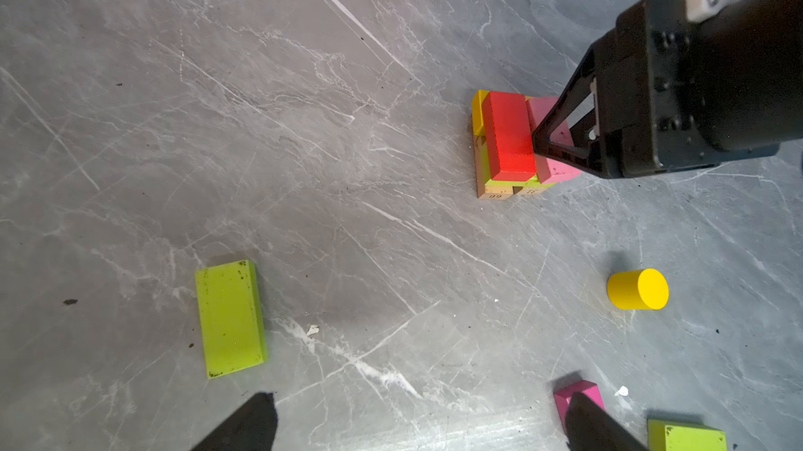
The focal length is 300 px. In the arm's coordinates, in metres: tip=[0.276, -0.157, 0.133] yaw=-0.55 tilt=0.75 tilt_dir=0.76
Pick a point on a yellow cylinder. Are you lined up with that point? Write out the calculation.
Yellow cylinder: pixel (636, 289)
Where the gripper would land if lowered vertically: (376, 363)
Gap right in the picture ~ 0.197 m
Gap up in the picture ~ 0.047 m
Picture right, in the arm's axes = (cos(yaw), sin(yaw)) = (cos(-0.55), sin(-0.55)) = (0.853, -0.523)
Picture up, in the arm's axes = (-sin(yaw), cos(yaw)) = (0.523, 0.853)
Move = gap right * picture right + gap up * picture up = 0.197 * (0.853, -0.523) + 0.047 * (0.523, 0.853) = (0.193, -0.063) m
New position = tip + move = (0.276, -0.157) + (0.193, -0.063) = (0.469, -0.220) m
Distance to move = sqrt(0.193**2 + (-0.063)**2) = 0.203 m
Lined up (within 0.02 m)? 0.203 >= 0.02, so no
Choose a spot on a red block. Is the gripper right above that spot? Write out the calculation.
Red block: pixel (505, 107)
Where the gripper would land if lowered vertically: (376, 363)
Gap right in the picture ~ 0.084 m
Gap up in the picture ~ 0.168 m
Picture right, in the arm's axes = (cos(yaw), sin(yaw)) = (cos(-0.55), sin(-0.55)) = (0.853, -0.523)
Picture up, in the arm's axes = (-sin(yaw), cos(yaw)) = (0.523, 0.853)
Move = gap right * picture right + gap up * picture up = 0.084 * (0.853, -0.523) + 0.168 * (0.523, 0.853) = (0.160, 0.099) m
New position = tip + move = (0.276, -0.157) + (0.160, 0.099) = (0.436, -0.058) m
Distance to move = sqrt(0.160**2 + 0.099**2) = 0.188 m
Lined up (within 0.02 m)? 0.188 >= 0.02, so no
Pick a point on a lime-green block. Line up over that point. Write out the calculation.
Lime-green block: pixel (229, 300)
Where the gripper would land if lowered vertically: (376, 363)
Gap right in the picture ~ -0.090 m
Gap up in the picture ~ 0.038 m
Picture right, in the arm's axes = (cos(yaw), sin(yaw)) = (cos(-0.55), sin(-0.55)) = (0.853, -0.523)
Picture up, in the arm's axes = (-sin(yaw), cos(yaw)) = (0.523, 0.853)
Move = gap right * picture right + gap up * picture up = -0.090 * (0.853, -0.523) + 0.038 * (0.523, 0.853) = (-0.057, 0.079) m
New position = tip + move = (0.276, -0.157) + (-0.057, 0.079) = (0.219, -0.078) m
Distance to move = sqrt((-0.057)**2 + 0.079**2) = 0.097 m
Already lined up (within 0.02 m)? 0.097 >= 0.02, so no
